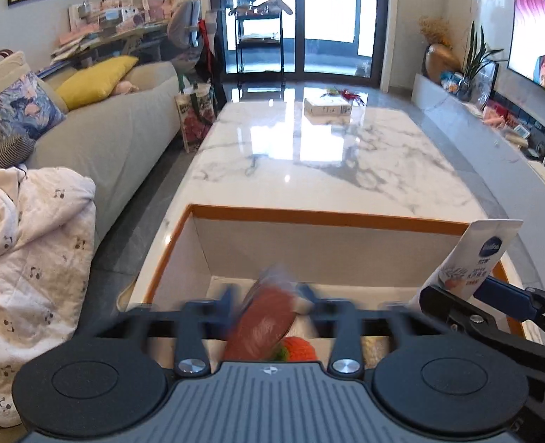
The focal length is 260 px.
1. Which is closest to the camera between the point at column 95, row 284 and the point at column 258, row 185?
the point at column 258, row 185
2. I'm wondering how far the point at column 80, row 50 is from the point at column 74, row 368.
182.1 cm
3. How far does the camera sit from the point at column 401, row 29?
172.8 cm
